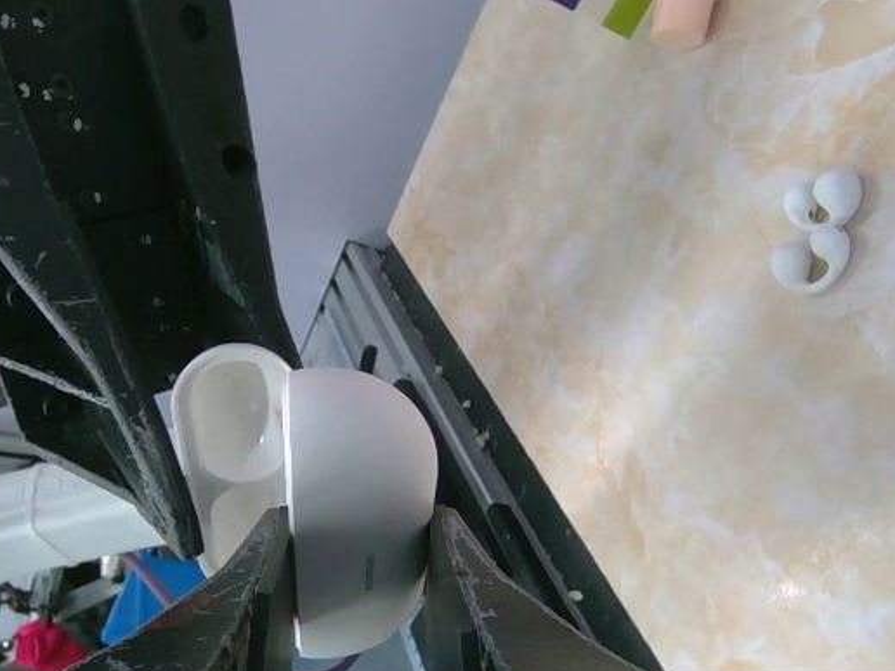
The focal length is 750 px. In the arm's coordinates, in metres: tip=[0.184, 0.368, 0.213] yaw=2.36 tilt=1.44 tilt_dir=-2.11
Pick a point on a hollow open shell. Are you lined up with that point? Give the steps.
Hollow open shell: at (231, 423)
Where the gripper would land if it went straight down: (367, 522)
Error right in the picture ≈ 0.006 m, ignoring height (the point only appears left of the landing spot because of the viewpoint)
Error up in the picture ≈ 0.012 m
Picture right, in the arm's axes = (cos(yaw), sin(yaw)) = (cos(2.36), sin(2.36)) = (-0.710, 0.704)
Picture up, in the arm's axes = (-sin(yaw), cos(yaw)) = (-0.704, -0.710)
Move = error right × picture right + error up × picture up = 0.006 × (-0.710, 0.704) + 0.012 × (-0.704, -0.710) = (-0.013, -0.004) m
Target = tip + move = (0.184, 0.368) + (-0.013, -0.004) = (0.171, 0.364) m
Length of the move = √((-0.013)² + (-0.004)²) = 0.014 m
Lined up (within 0.02 m)? 0.014 < 0.02, so yes
